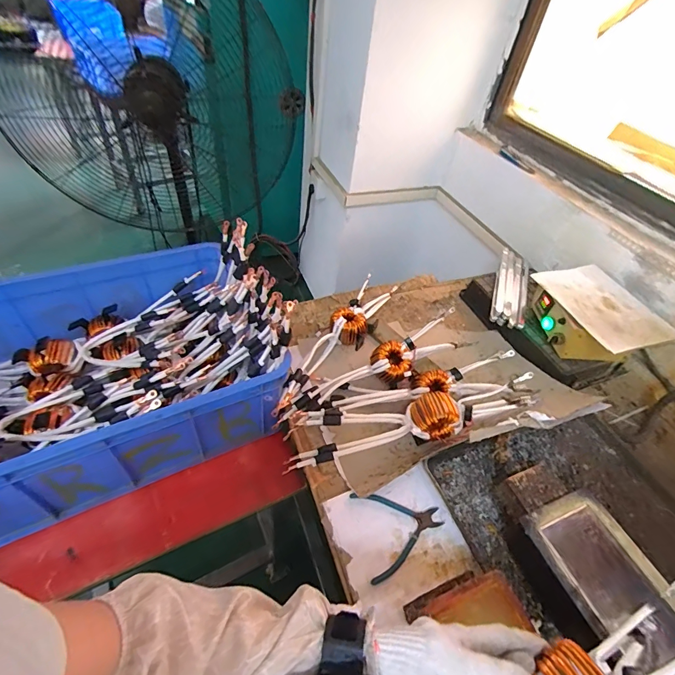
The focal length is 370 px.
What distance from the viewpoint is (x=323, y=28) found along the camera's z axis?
4.287 ft

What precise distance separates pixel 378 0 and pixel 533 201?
0.72 metres

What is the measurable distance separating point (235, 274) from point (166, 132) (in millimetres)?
641

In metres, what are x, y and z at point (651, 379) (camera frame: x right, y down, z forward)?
(0.742, 0.099, 0.885)

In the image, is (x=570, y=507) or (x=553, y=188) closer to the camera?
(x=570, y=507)

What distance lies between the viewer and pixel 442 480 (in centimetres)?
65.5

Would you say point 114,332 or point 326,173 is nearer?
point 114,332

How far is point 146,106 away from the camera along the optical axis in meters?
1.06

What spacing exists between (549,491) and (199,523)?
1.923ft

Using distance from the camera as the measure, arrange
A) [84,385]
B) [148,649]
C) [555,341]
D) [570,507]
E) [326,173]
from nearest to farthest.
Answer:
[148,649], [570,507], [84,385], [555,341], [326,173]

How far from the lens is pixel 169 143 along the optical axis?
1149mm

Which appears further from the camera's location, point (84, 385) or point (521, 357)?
point (521, 357)

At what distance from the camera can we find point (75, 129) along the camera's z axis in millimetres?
1064

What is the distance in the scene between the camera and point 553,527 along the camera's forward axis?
544 millimetres

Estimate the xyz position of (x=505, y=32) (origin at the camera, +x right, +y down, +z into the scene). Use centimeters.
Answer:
(52.1, -94.5, 115.8)

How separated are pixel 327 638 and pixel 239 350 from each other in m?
0.48

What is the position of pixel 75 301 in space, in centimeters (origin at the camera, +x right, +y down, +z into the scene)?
(-55.7, -7.7, 79.6)

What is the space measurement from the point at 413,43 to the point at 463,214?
0.58 m

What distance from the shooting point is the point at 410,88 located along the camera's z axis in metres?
1.22

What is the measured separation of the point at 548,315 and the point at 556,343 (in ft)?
0.26

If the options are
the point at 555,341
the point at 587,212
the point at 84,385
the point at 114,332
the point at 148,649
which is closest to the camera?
the point at 148,649

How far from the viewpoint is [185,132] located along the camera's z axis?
1.12 meters

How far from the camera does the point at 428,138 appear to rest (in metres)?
1.32
